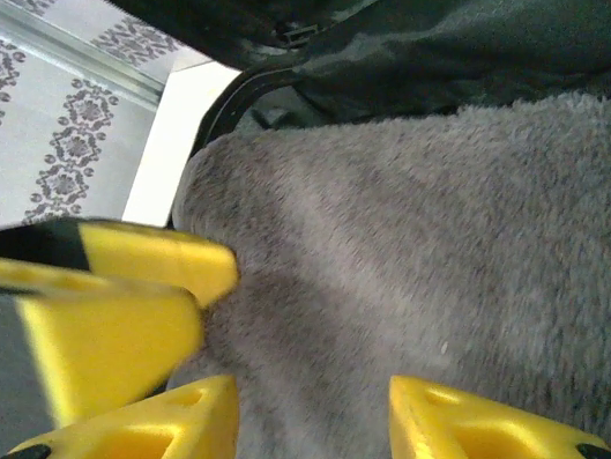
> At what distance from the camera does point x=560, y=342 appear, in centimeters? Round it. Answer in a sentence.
In camera coordinates, point x=560, y=342 has a depth of 11 centimetres.
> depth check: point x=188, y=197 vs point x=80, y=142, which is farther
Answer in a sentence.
Of point x=188, y=197 and point x=80, y=142, the one farther from the camera is point x=80, y=142.
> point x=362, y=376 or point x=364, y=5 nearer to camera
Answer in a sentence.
In this photo, of point x=362, y=376 and point x=364, y=5, the one closer to the camera is point x=362, y=376.
